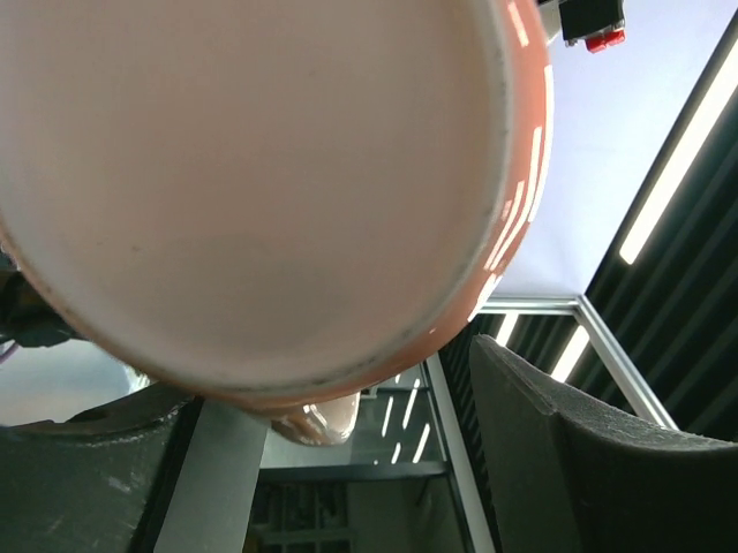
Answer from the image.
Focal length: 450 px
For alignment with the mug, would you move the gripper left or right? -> Left.
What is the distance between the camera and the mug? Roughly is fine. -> 0.06m.
